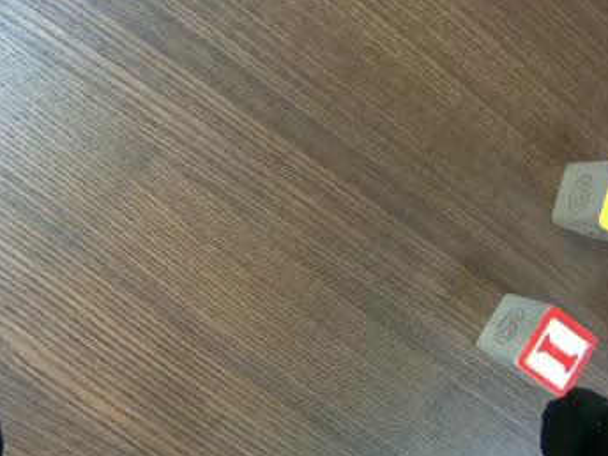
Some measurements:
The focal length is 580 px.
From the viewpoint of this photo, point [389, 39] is 0.250 metres away.
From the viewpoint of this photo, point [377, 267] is 0.253 metres away.
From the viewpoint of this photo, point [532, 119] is 0.271 metres away.
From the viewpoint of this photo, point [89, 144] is 0.219 metres away.
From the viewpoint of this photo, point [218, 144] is 0.233 metres away.
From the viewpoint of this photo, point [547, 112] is 0.273 metres away.
